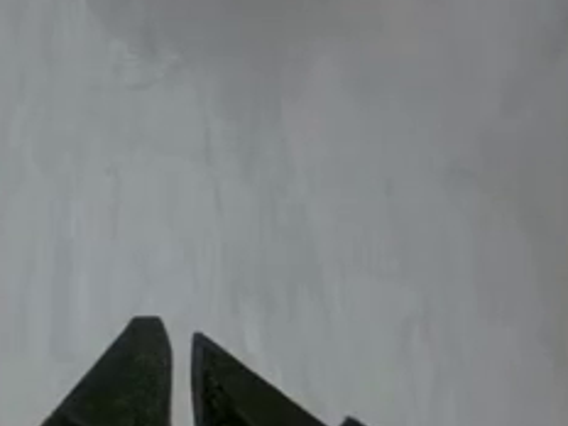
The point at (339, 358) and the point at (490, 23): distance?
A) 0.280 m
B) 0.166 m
B

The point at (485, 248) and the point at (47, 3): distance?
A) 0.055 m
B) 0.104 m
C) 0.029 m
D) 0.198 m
D

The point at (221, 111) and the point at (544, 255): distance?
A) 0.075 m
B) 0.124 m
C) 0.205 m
B

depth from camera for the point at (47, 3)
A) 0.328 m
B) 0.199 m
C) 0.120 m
A

